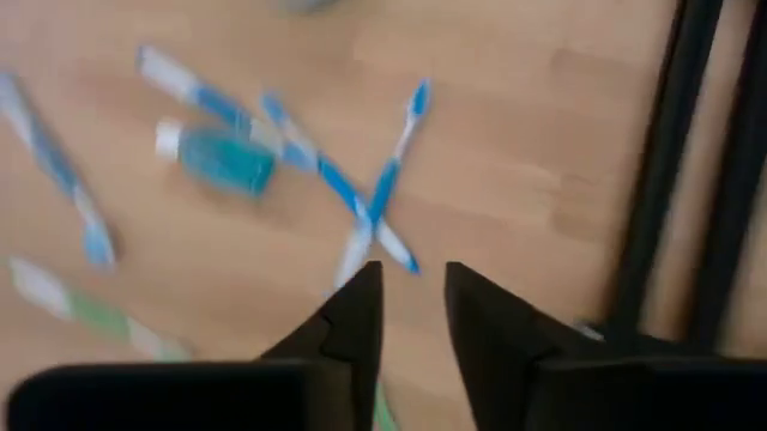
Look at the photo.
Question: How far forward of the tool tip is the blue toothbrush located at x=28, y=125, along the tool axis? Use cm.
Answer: 24.0 cm

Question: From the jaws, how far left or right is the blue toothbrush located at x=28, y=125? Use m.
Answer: left by 0.314 m

